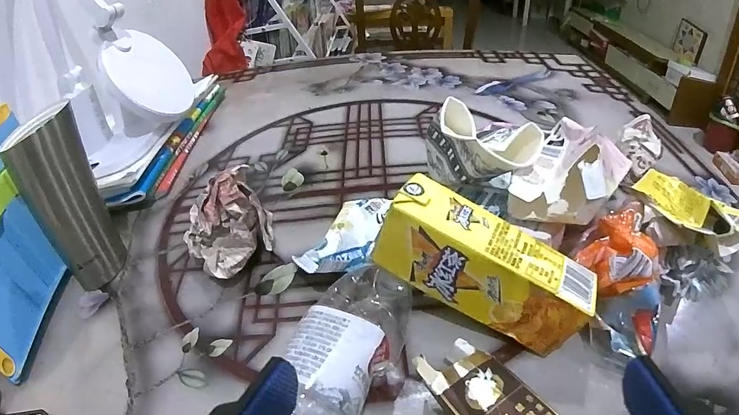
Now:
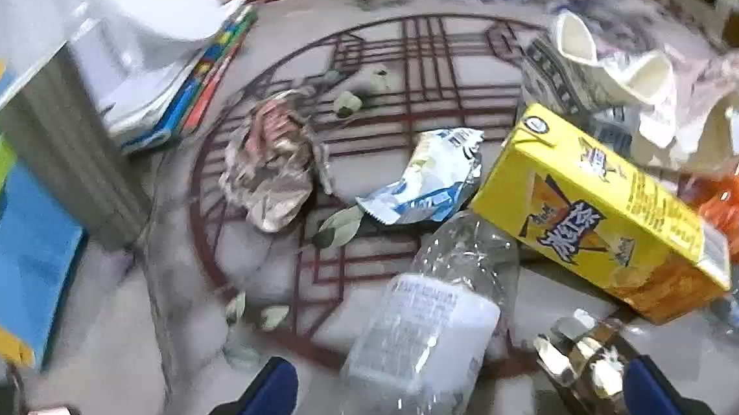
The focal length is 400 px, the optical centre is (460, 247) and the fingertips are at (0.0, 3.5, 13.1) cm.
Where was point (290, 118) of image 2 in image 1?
[240, 187]
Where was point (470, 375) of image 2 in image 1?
[357, 380]
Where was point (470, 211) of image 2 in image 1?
[372, 261]
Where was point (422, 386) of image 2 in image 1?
[318, 390]
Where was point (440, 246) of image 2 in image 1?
[344, 287]
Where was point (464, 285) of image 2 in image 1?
[358, 314]
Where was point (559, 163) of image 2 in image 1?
[428, 217]
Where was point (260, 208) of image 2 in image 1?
[214, 260]
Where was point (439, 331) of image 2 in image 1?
[332, 345]
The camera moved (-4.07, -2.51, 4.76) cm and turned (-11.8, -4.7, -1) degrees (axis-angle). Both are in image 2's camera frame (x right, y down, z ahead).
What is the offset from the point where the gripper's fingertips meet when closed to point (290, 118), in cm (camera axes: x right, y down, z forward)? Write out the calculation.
Same point in image 1: (240, 187)
Lens distortion: too large to triangulate
Depth by eye ≈ 22.4 cm
Right of the camera ≈ -10.6 cm
Down from the camera ≈ -8.0 cm
Offset = (right, down, depth) - fingertips = (-10.6, -8.0, 22.4) - (0.0, 3.5, 13.1) = (-10.6, -11.5, 9.3) cm
Would the fingertips close on that exact spot? no
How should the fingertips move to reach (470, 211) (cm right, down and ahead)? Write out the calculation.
Same point in image 1: (372, 261)
Lens distortion: small
With the camera's turn undone = (372, 261) rotated by (11.8, 4.7, 1) degrees = (405, 177)
Disparity in x = 405 - 470 = -65 px
Pixels from centre = 405 - 460 = -55 px
Depth = (focal length · move right - pixels from centre · move ahead) / disparity = (400 · (-4.07) - (-55) · 4.76) / (-65) = (-1628 - (-261.8)) / (-65) = -1366.2 / (-65) = 21.0 cm
Right of the camera = (x - centre x) · depth / focal length = (470 - 460) · 21.0 / 400 = 0.5 cm
Down from the camera = (y - centre y) · depth / focal length = (211 - 247) · 21.0 / 400 = -1.9 cm
Offset = (right, down, depth) - fingertips = (0.5, -1.9, 21.0) - (0.0, 3.5, 13.1) = (0.5, -5.4, 7.9) cm
Would the fingertips close on that exact spot? no
